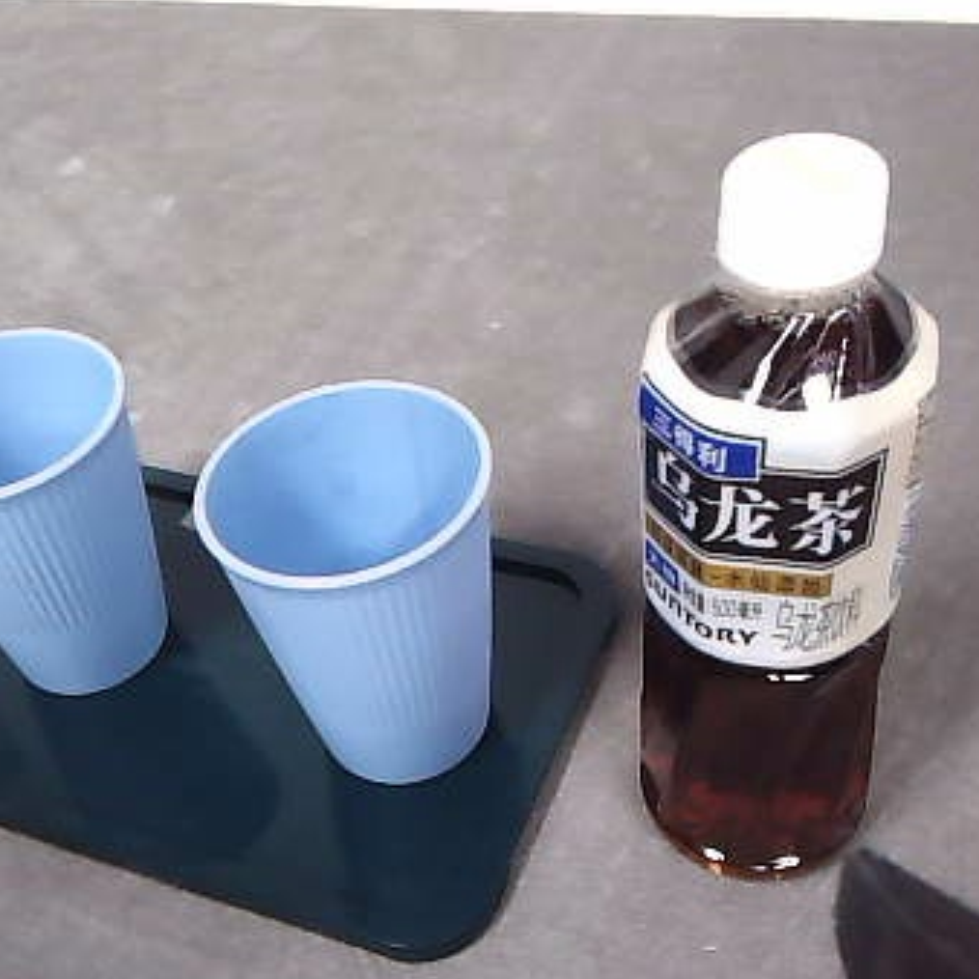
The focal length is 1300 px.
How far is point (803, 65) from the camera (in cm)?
67.2
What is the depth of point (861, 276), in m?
0.249
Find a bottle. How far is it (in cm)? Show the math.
Position in the image: (789, 383)
Edge pixels: (643, 483), (909, 524)
Size in the image = sqrt((909 - 643)^2 + (524 - 483)^2) = 269 px
True size: about 5.6 cm
Distance = focal length * true size / size in the image = 1300 * 5.6 / 269 = 27.1 cm
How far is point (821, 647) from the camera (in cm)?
29.8
